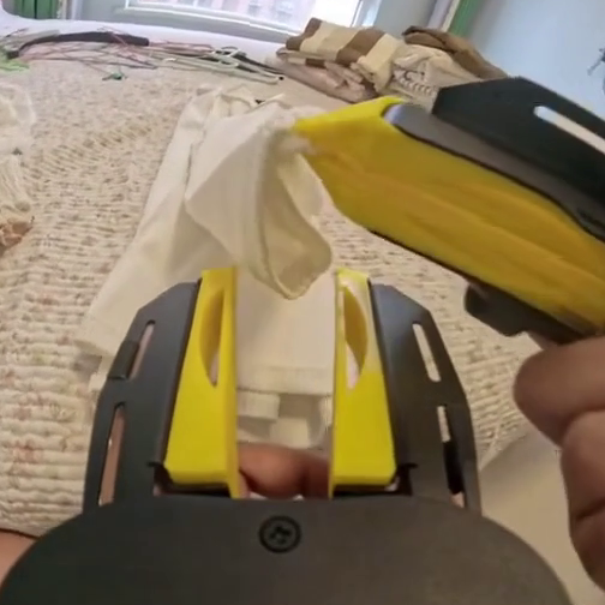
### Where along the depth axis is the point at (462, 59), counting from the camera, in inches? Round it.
Maybe 26 inches.

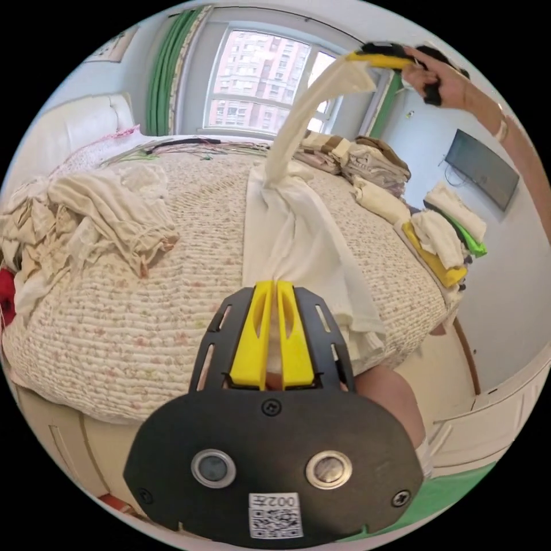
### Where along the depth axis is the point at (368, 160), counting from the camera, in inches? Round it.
Maybe 24 inches.

